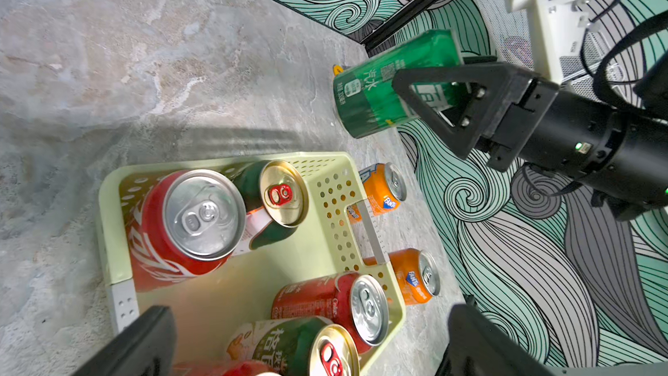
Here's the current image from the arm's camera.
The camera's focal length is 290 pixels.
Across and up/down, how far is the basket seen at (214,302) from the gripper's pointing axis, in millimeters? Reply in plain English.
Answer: The in-plane displacement from the gripper axis to the basket seen at (214,302) amounts to 91 mm left and 151 mm down.
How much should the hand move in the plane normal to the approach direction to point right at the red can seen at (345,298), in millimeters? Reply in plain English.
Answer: The alignment correction needed for the red can seen at (345,298) in the gripper frame is 31 mm right and 128 mm down.
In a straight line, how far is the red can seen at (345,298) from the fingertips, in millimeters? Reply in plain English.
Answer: The red can seen at (345,298) is located 171 mm from the end effector's fingertips.
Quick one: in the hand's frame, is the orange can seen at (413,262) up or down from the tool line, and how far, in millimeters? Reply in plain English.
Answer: In the gripper's frame, the vertical correction needed to align with the orange can seen at (413,262) is 193 mm down.
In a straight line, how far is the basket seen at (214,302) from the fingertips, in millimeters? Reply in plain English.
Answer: The basket seen at (214,302) is located 216 mm from the end effector's fingertips.
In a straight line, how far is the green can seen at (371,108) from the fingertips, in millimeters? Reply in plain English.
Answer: The green can seen at (371,108) is located 201 mm from the end effector's fingertips.
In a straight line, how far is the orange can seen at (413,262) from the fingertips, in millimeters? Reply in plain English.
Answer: The orange can seen at (413,262) is located 315 mm from the end effector's fingertips.
